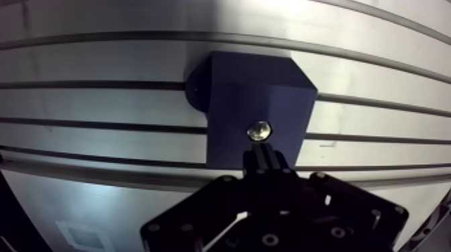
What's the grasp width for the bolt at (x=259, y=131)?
0.018 meters

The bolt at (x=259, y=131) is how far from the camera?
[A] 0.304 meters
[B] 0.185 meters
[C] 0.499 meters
[B] 0.185 meters

